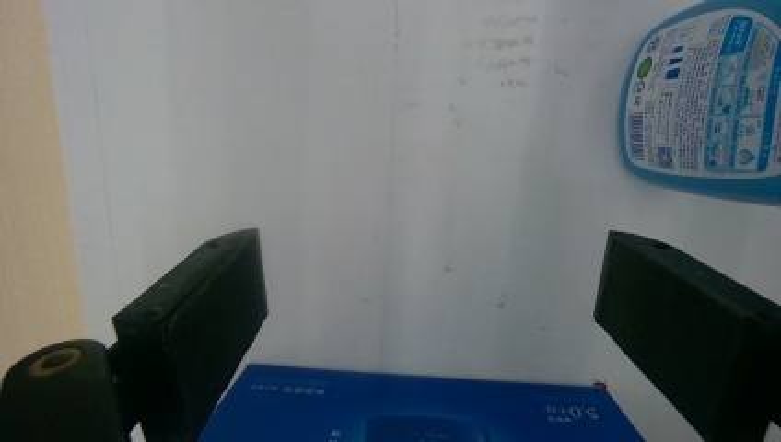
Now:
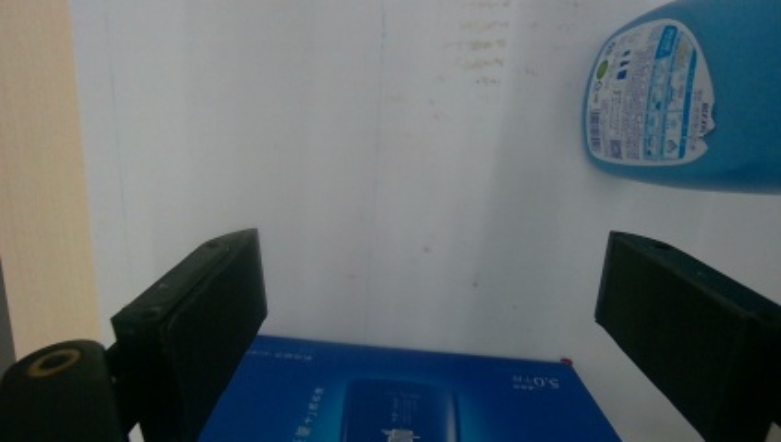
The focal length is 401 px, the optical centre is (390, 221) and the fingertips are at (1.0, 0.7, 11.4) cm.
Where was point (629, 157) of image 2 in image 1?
[683, 167]
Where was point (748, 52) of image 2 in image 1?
out of view
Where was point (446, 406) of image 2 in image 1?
out of view
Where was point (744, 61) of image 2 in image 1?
out of view
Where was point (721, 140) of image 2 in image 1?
out of view
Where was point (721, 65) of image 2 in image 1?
out of view
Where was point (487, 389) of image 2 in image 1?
[520, 423]
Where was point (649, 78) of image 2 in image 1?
[712, 77]
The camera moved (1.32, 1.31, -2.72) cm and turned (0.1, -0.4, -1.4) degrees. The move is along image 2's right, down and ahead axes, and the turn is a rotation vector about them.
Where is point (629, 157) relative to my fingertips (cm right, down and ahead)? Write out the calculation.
In image 1: (683, 167)
Lens distortion: small
Without the rotation = (683, 167) rotated by (-0.1, 0.4, 1.4) degrees = (688, 175)
Shift in x = 688 - 629 = 59 px
Pixels from centre = 688 - 390 = 298 px
Depth = (focal length * move right - pixels from centre * move ahead) / shift = (401 * 1.32 - 298 * (-2.72)) / 59 = (529.32 - (-810.56)) / 59 = 1339.88 / 59 = 22.7 cm
Right of the camera = (x - centre x) * depth / focal length = (629 - 390) * 22.7 / 401 = 13.5 cm
Down from the camera = (y - centre y) * depth / focal length = (157 - 221) * 22.7 / 401 = -3.6 cm
From the fingertips = (right, down, depth) - fingertips = (13.5, -3.6, 22.7) - (1.0, 0.7, 11.4) = (12.5, -4.3, 11.3) cm
Is that point where the fingertips would close? no
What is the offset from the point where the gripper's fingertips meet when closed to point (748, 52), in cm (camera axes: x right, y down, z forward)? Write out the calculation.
In image 1: out of view, so can't triangulate
Depth ~ 14.7 cm
Right of the camera = (x - centre x) * depth / focal length = (748 - 390) * 14.7 / 401 = 13.1 cm
Down from the camera = (y - centre y) * depth / focal length = (52 - 221) * 14.7 / 401 = -6.2 cm
From the fingertips = (right, down, depth) - fingertips = (13.1, -6.2, 14.7) - (1.0, 0.7, 11.4) = (12.1, -6.9, 3.3) cm
Is that point where the fingertips would close? no
